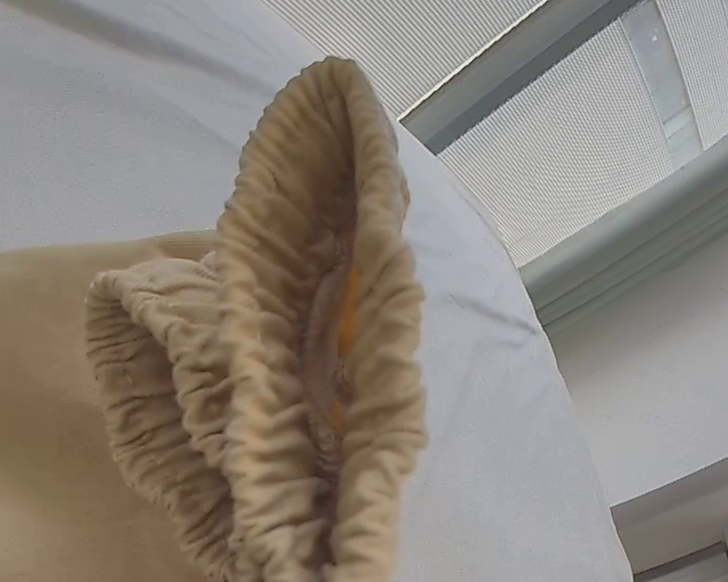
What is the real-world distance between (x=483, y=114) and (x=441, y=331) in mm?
909

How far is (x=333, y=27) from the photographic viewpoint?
115.7 cm

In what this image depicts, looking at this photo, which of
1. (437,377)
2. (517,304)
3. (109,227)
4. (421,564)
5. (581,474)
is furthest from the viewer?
(517,304)

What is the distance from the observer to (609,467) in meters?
1.70

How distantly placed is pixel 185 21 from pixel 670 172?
1709mm

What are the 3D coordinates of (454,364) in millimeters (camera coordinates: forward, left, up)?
(612, -117, -93)

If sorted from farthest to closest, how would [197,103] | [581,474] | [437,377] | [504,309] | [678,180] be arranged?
[678,180] > [504,309] > [581,474] > [437,377] > [197,103]

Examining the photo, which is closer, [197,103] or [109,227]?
[109,227]

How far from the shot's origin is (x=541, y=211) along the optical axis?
164.8cm

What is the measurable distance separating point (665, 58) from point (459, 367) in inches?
50.84

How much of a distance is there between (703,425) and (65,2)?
6.779ft

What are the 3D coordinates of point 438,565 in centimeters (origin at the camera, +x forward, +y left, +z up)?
(36.5, -6.7, -22.6)

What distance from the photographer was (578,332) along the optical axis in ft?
6.32

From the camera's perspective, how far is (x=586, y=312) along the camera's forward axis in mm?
1890

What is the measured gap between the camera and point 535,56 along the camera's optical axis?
3.938 feet

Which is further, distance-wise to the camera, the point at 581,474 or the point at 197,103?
the point at 581,474

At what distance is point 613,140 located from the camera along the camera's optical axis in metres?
1.46

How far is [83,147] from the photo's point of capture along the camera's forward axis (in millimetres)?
295

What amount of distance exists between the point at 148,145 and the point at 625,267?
5.956 ft

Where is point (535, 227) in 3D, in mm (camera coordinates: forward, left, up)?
(1692, -615, 227)

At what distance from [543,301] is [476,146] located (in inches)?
27.92

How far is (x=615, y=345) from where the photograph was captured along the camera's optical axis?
1.83 meters

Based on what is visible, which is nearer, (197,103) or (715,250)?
(197,103)
